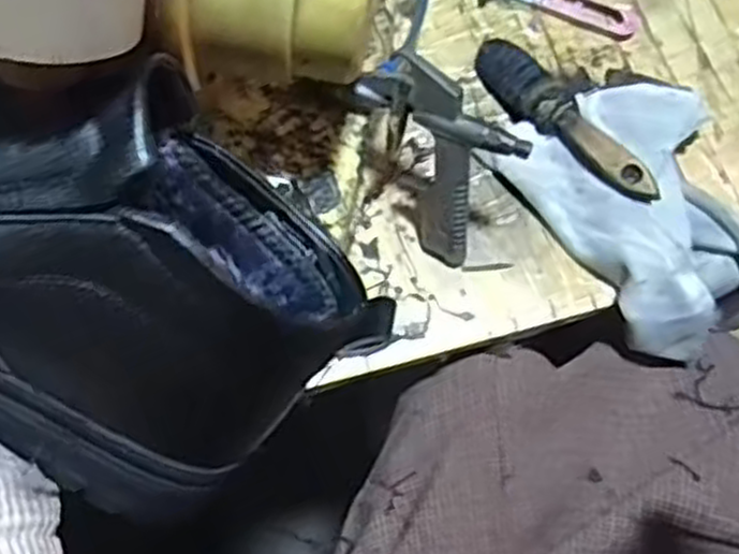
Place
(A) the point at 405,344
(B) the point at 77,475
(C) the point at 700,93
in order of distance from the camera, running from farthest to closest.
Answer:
(C) the point at 700,93 → (A) the point at 405,344 → (B) the point at 77,475

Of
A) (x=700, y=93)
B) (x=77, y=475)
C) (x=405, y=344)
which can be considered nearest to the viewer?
(x=77, y=475)

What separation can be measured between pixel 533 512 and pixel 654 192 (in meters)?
0.194

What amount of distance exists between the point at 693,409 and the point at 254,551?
0.557 meters

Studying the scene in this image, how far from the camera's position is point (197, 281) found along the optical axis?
0.265 m

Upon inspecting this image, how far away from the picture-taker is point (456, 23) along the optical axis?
569mm

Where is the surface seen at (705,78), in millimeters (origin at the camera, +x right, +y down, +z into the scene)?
(215, -129, 560)

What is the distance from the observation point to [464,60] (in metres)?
0.557

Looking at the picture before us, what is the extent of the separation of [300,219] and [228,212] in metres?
0.030

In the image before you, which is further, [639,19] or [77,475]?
[639,19]

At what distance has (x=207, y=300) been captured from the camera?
0.269 m

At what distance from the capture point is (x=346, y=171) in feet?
1.514

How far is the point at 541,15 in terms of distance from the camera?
572 millimetres

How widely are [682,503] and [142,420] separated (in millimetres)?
300

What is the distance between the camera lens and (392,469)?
499 millimetres

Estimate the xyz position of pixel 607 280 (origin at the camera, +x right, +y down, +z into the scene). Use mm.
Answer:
(137, 2, 504)

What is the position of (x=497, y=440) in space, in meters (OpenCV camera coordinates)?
(0.069, 0.090, 0.474)

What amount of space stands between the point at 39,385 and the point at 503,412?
27.2 centimetres

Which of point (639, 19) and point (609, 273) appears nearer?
point (609, 273)

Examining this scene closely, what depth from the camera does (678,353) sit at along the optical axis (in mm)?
531

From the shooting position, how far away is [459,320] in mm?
495

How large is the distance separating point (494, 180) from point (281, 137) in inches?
5.58
